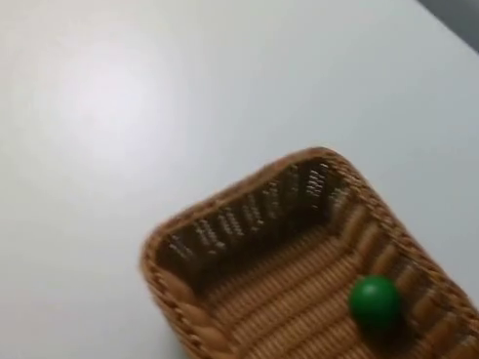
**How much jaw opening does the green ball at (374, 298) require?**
Roughly 4.3 centimeters.

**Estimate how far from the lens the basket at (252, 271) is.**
Its depth is about 53.3 centimeters.

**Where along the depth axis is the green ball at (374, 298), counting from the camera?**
Approximately 50.2 centimeters.

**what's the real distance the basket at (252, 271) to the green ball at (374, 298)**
11.2 centimeters or so.

